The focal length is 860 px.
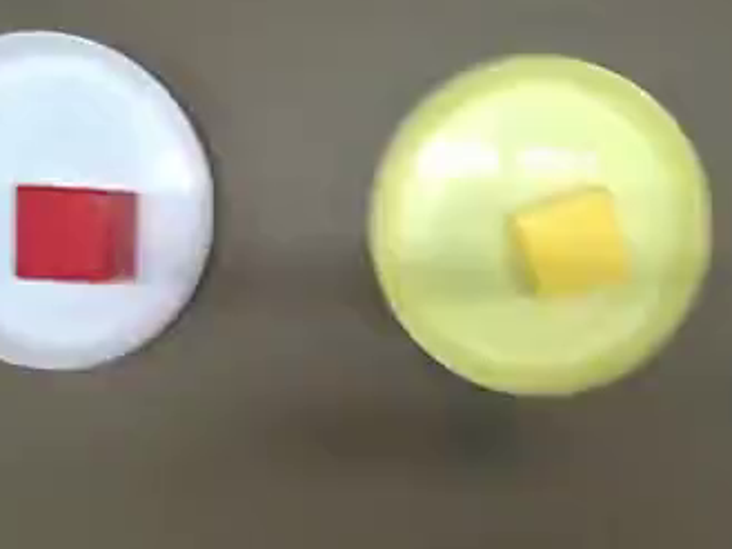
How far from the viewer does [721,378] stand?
19.26 inches

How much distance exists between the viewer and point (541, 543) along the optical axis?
504 millimetres

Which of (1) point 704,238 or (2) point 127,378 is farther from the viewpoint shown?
(2) point 127,378

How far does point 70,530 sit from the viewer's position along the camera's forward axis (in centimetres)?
52.2

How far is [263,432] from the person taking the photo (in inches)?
20.06

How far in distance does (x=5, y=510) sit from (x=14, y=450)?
3.9 cm

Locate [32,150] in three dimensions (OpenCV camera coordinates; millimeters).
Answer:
(-186, -69, 498)

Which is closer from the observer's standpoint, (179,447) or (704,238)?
(704,238)

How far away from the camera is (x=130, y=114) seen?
48.9 centimetres

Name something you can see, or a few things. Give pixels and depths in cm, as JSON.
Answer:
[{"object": "red cube", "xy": [72, 230], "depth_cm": 44.7}]

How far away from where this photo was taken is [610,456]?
49.7cm

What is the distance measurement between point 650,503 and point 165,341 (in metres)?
0.303

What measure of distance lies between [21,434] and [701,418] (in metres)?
0.404

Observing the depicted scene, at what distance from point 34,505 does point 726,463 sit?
0.416 m

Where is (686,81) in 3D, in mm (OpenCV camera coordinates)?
(179, -108, 477)

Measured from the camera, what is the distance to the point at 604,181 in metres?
0.478

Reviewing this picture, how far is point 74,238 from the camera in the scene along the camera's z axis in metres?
0.447
